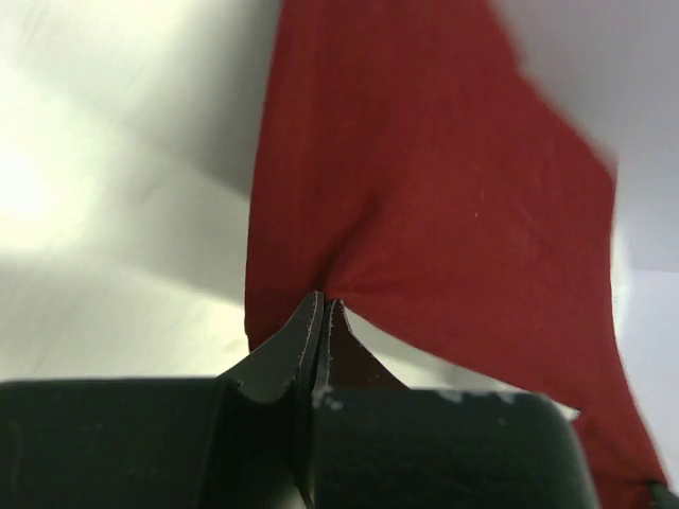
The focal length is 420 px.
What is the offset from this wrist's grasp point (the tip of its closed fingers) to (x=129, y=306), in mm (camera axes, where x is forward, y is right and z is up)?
(92, -116, -11)

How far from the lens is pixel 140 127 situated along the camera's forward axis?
23.5 centimetres

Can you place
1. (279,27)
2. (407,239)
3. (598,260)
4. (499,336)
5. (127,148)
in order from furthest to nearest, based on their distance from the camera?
1. (598,260)
2. (499,336)
3. (407,239)
4. (279,27)
5. (127,148)

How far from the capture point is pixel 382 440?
0.099ft

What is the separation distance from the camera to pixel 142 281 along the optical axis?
0.246 metres

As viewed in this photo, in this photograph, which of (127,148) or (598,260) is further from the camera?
(598,260)

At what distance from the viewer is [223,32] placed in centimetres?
26.4

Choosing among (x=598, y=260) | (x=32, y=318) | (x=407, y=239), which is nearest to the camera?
(x=32, y=318)

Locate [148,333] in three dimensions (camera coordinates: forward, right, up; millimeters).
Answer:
(251, -115, -45)

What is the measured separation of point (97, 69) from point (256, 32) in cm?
11.0

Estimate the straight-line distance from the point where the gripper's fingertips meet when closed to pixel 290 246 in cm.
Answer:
13.8

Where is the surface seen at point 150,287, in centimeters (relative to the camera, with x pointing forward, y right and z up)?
(24.9, -11.2, -1.7)

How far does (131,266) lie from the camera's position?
0.787 feet

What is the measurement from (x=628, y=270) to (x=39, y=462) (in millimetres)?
1022

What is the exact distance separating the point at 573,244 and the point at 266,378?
0.483m

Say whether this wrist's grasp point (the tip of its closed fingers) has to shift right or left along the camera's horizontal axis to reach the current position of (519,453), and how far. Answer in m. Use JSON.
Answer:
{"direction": "right", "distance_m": 0.018}

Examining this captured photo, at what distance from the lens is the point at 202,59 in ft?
0.841

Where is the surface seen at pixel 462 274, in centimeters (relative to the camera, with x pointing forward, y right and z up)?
(38.1, 11.4, -1.4)

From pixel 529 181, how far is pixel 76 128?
0.397m

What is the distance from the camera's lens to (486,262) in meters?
0.399

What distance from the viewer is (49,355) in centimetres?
21.6

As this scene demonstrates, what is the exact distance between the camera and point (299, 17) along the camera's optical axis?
0.917 ft

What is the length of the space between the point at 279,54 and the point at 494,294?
288 millimetres

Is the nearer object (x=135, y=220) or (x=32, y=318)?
(x=32, y=318)

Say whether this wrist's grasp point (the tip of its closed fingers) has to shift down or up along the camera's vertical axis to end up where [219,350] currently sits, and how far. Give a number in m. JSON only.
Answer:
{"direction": "down", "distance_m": 0.046}

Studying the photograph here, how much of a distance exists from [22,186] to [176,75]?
0.104 m

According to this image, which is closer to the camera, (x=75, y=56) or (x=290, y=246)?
(x=75, y=56)
